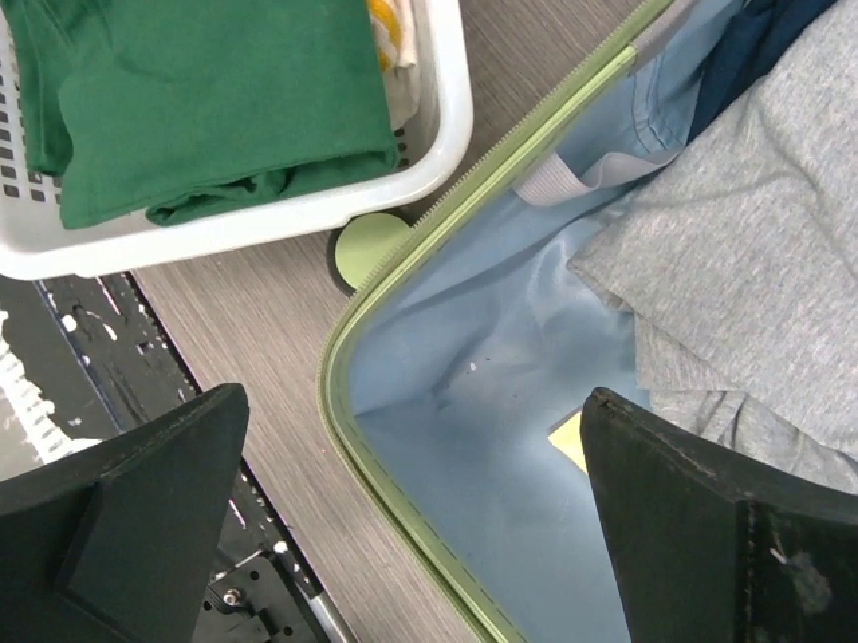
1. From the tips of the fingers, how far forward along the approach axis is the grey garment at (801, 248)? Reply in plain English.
The gripper's remaining advance to be level with the grey garment at (801, 248) is 4.4 inches.
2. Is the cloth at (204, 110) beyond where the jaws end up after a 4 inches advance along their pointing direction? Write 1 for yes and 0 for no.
1
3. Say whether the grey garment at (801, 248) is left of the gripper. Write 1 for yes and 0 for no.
0
